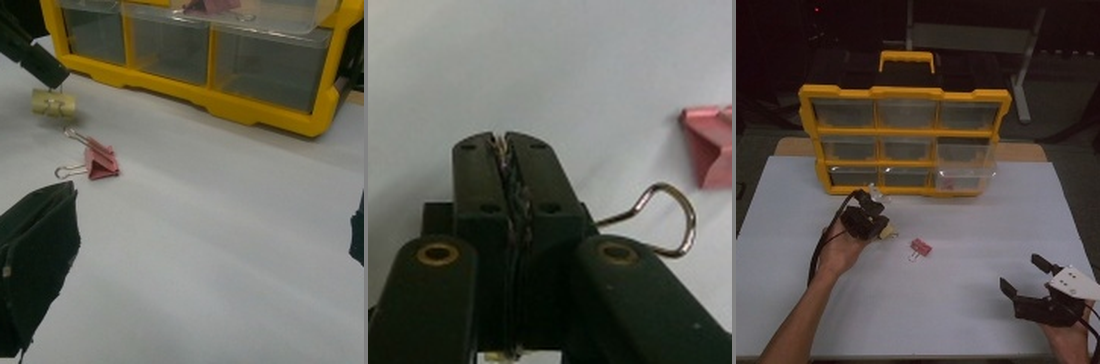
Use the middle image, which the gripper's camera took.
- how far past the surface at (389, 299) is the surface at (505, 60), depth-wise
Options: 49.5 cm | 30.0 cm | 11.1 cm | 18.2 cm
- 11.1 cm
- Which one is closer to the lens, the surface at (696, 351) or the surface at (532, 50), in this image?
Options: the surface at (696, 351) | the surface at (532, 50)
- the surface at (696, 351)
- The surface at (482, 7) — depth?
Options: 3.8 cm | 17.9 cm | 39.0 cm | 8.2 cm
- 17.9 cm
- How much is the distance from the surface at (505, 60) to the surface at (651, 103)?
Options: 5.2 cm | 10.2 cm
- 5.2 cm
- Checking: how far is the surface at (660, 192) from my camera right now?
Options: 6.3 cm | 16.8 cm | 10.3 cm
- 16.8 cm
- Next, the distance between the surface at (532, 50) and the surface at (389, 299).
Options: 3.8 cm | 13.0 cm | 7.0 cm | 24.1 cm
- 13.0 cm
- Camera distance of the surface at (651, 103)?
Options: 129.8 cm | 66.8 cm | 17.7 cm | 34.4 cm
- 17.7 cm
